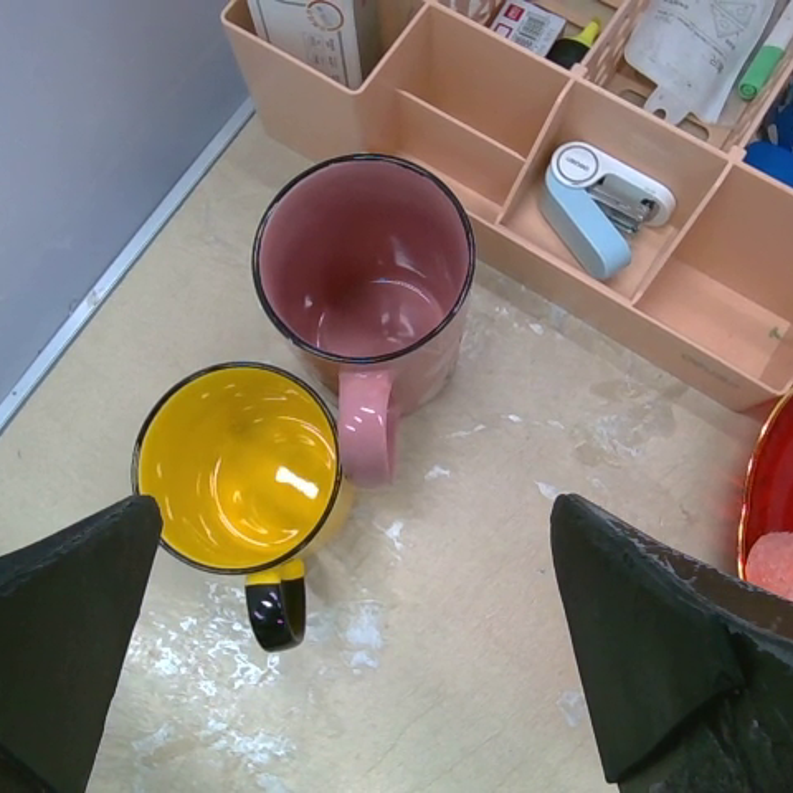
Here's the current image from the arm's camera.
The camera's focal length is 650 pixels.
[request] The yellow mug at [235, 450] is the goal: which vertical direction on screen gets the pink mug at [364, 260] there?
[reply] Down
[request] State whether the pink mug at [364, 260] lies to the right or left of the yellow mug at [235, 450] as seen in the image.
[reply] Right
